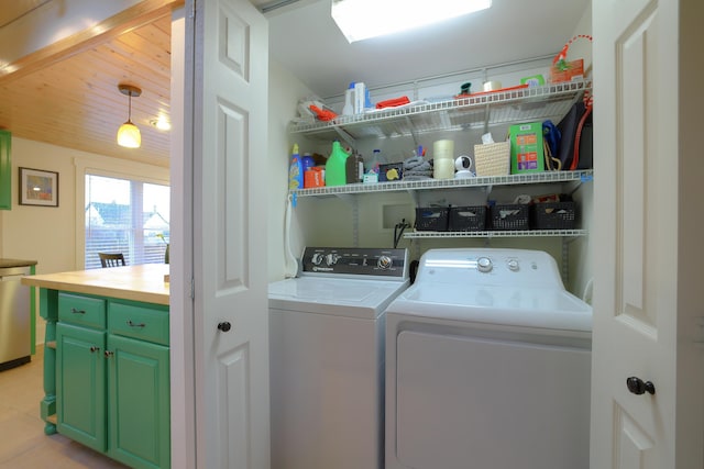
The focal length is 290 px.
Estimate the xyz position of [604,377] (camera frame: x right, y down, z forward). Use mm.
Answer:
(670, 380, 771)

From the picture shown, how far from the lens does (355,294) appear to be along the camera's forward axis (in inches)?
57.0

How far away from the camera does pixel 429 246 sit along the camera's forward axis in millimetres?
2105

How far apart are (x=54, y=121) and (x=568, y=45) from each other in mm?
4034

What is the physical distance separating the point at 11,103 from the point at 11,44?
1.20m

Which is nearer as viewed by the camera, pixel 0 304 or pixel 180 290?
pixel 180 290

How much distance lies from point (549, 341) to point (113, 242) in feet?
16.7

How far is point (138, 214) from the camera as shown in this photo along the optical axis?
4.41 m

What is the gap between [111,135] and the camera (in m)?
3.10

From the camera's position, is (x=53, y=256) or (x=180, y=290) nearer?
(x=180, y=290)

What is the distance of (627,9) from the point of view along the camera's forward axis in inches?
26.3

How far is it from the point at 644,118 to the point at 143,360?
1894 millimetres

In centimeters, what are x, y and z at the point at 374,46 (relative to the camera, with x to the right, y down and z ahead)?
(13, -112, 173)

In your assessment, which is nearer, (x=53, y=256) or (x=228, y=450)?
(x=228, y=450)

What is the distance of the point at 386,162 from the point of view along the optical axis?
2.20 meters

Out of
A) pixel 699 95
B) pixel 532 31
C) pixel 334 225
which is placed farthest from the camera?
pixel 334 225

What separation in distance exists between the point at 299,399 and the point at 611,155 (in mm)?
1445

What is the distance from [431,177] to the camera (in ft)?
5.85

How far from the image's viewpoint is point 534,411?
1020mm

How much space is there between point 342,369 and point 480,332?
0.58 m

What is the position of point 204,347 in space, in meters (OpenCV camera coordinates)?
(-0.48, 0.37, 0.94)

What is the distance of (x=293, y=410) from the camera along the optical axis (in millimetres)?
1352

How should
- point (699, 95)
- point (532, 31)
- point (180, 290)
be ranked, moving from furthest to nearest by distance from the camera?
point (532, 31)
point (180, 290)
point (699, 95)
